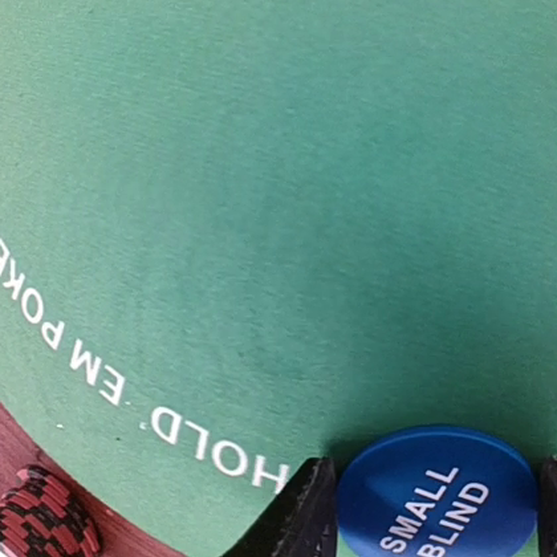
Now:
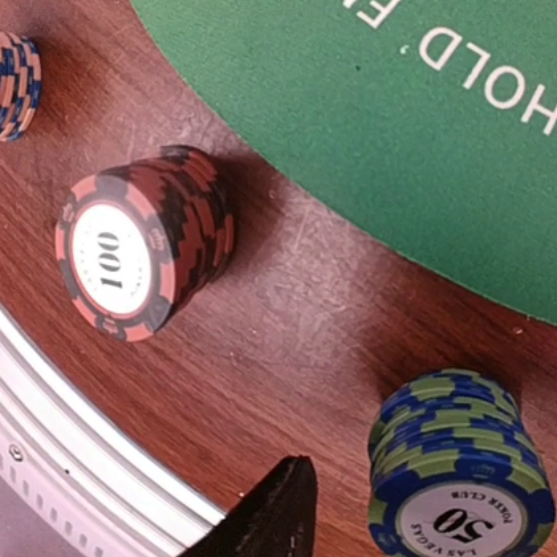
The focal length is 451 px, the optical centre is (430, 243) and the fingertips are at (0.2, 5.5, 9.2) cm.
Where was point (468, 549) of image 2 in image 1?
out of view
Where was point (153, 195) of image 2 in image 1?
[19, 549]
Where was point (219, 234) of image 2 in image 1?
[83, 544]
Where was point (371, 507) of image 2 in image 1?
out of view
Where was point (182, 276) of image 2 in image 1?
out of view
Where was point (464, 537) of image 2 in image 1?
out of view
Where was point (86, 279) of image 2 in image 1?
out of view
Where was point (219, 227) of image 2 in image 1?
[81, 539]
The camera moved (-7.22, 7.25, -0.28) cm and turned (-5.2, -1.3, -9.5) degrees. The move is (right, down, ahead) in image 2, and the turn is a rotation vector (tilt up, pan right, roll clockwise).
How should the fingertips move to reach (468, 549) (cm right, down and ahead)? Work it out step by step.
In image 1: out of view, so can't triangulate
Depth by eye ≈ 8.1 cm
Right of the camera ≈ 0.8 cm
Down from the camera ≈ 6.6 cm
Offset = (right, down, depth) - fingertips = (0.8, 6.6, 8.1) - (0.2, 5.5, 9.2) = (0.6, 1.1, -1.1) cm
Is that point where the fingertips would close? yes
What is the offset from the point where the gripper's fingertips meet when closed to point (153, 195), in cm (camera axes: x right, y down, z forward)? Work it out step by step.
In image 1: (19, 549)
Lens distortion: too large to triangulate
Depth by eye ≈ 8.3 cm
Right of the camera ≈ -5.9 cm
Down from the camera ≈ -1.0 cm
Offset = (right, down, depth) - fingertips = (-5.9, -1.0, 8.3) - (0.2, 5.5, 9.2) = (-6.1, -6.5, -0.9) cm
Is that point where the fingertips would close? no
